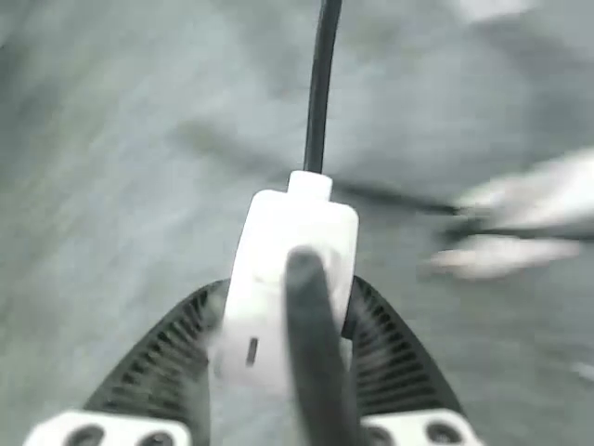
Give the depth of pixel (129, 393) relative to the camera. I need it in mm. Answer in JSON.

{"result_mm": 81}

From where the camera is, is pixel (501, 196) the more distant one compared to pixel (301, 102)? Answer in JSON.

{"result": false}

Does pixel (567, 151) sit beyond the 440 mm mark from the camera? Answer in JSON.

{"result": false}

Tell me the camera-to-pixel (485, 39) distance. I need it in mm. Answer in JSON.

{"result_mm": 199}

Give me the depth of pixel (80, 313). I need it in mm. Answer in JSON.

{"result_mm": 190}

